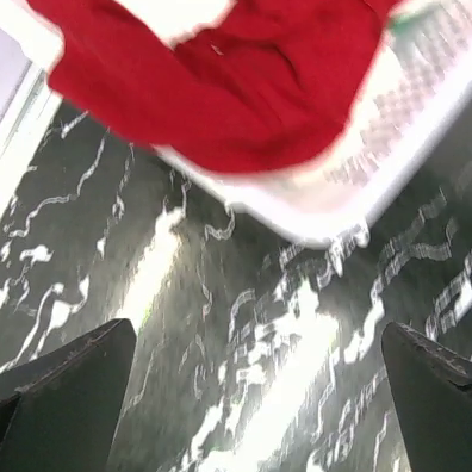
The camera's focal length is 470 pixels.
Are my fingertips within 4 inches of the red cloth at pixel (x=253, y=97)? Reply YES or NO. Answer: NO
